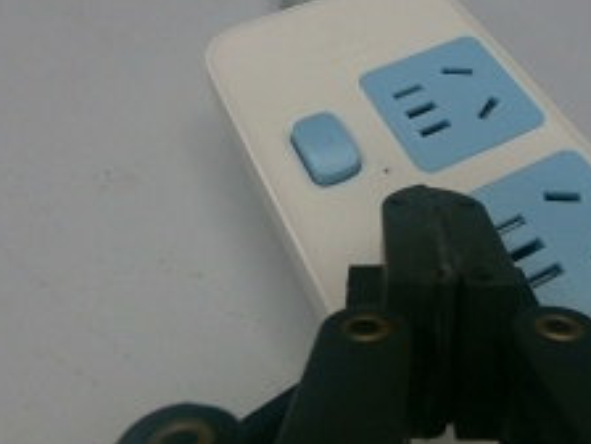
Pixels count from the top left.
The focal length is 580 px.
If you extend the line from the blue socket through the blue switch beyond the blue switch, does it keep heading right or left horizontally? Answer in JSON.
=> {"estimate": "left"}
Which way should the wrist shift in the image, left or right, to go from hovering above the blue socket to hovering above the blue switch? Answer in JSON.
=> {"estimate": "left"}
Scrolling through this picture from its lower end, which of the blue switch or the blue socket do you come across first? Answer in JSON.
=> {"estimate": "the blue socket"}
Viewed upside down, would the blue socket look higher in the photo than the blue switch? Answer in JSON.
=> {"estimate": "yes"}
